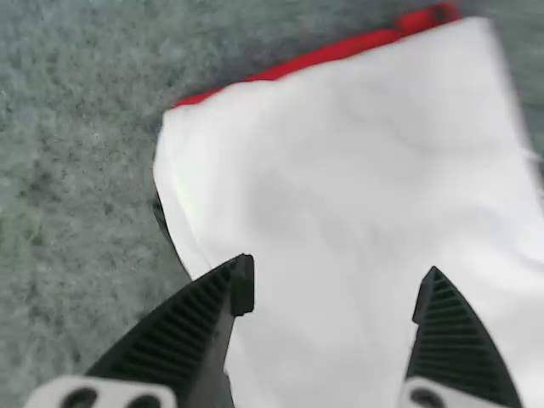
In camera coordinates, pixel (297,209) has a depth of 8 inches.
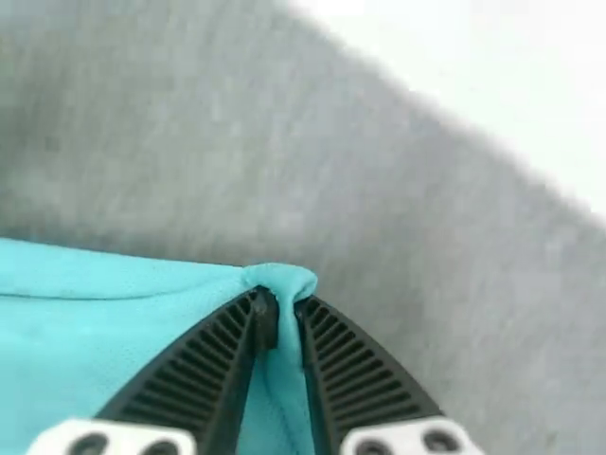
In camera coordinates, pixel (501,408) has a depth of 9 inches.
